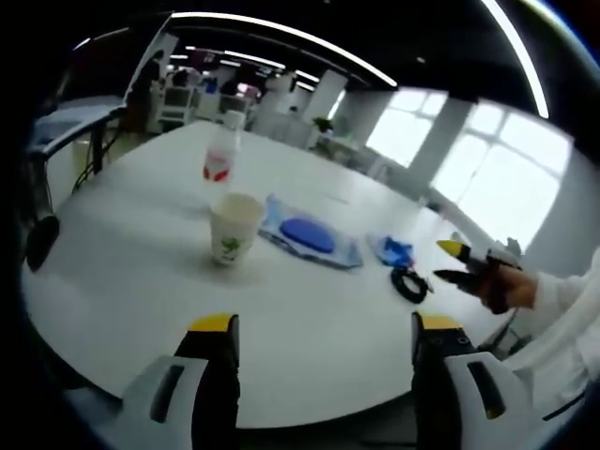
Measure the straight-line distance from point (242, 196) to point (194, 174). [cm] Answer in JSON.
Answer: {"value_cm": 24.9}
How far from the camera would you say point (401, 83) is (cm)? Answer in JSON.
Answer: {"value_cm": 341.3}
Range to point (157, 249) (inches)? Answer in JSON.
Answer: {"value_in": 7.9}
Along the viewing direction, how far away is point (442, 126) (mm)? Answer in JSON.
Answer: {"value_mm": 2488}
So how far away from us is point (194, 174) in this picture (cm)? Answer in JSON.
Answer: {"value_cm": 38.7}
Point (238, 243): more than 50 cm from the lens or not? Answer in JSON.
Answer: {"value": false}
